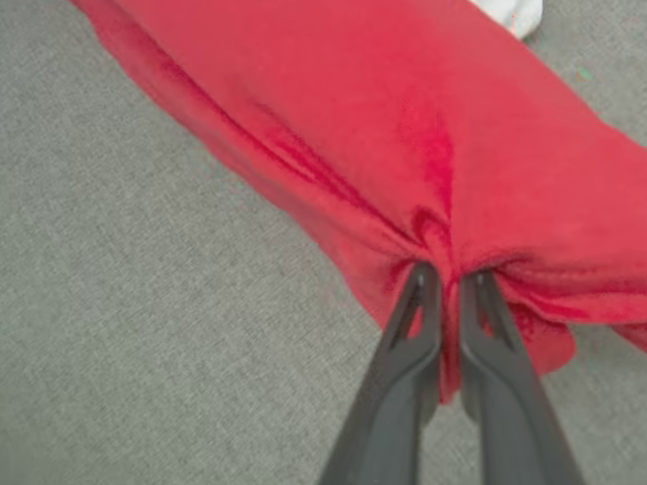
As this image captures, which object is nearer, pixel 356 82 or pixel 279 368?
pixel 356 82

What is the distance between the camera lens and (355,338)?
0.20 metres

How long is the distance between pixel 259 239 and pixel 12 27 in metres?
0.16

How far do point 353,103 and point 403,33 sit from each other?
2.4 cm

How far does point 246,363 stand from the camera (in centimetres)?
20.4

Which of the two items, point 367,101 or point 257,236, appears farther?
point 257,236

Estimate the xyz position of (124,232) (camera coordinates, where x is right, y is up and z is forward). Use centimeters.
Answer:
(-8.0, 0.4, 22.7)

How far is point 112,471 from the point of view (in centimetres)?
20.5

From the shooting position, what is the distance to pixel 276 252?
0.697 feet

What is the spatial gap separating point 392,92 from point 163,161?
132 millimetres

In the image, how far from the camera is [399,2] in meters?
0.14

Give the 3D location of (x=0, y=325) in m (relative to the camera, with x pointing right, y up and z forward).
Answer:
(-0.127, -0.033, 0.228)

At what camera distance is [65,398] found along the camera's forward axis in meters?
0.22

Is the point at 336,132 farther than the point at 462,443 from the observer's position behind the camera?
No

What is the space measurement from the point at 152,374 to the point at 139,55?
0.12m

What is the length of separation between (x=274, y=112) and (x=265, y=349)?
96 millimetres

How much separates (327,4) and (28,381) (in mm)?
184

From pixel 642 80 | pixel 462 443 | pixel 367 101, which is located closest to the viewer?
pixel 367 101

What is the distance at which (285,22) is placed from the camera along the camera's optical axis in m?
0.15

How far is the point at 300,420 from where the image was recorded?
195 mm

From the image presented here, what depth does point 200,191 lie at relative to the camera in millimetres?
225

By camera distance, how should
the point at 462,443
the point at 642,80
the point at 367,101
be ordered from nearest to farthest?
1. the point at 367,101
2. the point at 462,443
3. the point at 642,80

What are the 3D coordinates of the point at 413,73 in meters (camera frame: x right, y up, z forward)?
(0.023, 0.045, 0.128)
